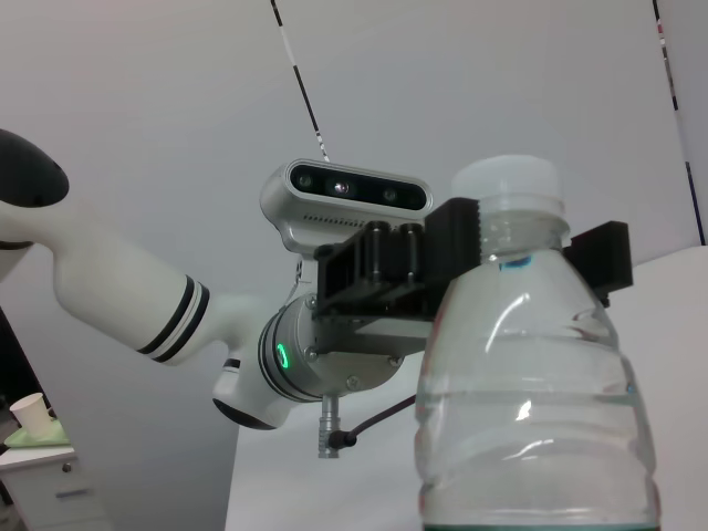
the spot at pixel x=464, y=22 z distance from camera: 73.5 cm
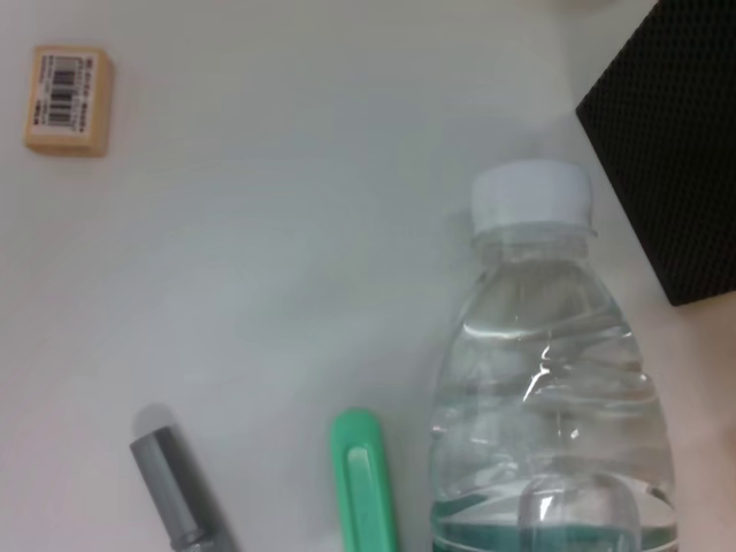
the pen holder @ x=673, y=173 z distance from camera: 18.5 cm
